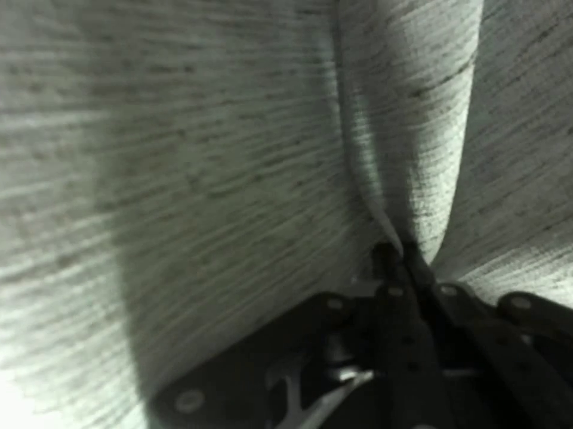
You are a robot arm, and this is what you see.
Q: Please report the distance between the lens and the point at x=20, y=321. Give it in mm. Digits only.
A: 73
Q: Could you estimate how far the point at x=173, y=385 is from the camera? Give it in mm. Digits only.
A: 92
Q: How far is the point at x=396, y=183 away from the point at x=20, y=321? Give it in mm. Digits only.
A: 113
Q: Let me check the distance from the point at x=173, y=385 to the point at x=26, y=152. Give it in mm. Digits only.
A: 52
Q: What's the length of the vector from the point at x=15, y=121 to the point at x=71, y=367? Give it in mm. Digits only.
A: 43
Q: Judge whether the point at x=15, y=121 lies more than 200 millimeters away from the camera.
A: Nope.
